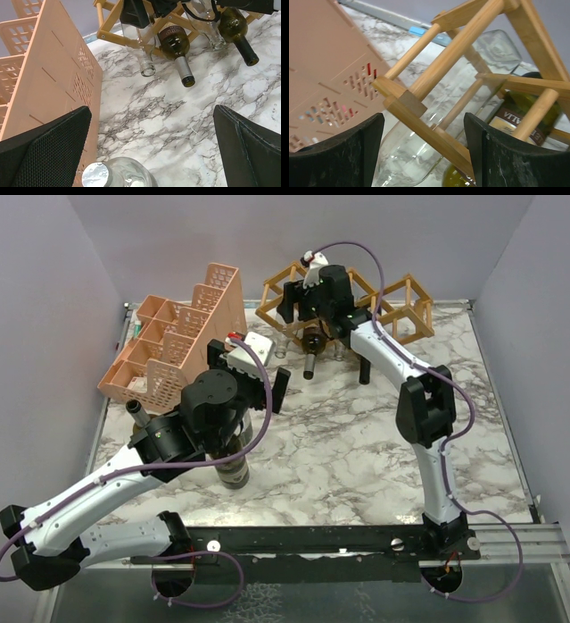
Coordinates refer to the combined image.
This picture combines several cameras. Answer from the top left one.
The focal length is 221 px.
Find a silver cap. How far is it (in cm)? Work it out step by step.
Location: (97, 178)
Endpoints: (86, 168), (105, 186)
Span in pixels = sqrt((105 - 86)^2 + (186 - 168)^2) = 26 px
Actual span: about 3.1 cm
Depth = focal length * actual span / span in pixels = 221 * 3.1 / 26 = 26.4 cm
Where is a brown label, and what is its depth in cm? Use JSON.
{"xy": [171, 32], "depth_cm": 51.4}
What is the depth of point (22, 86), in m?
0.289
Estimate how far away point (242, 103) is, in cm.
52.0
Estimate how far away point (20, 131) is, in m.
0.274
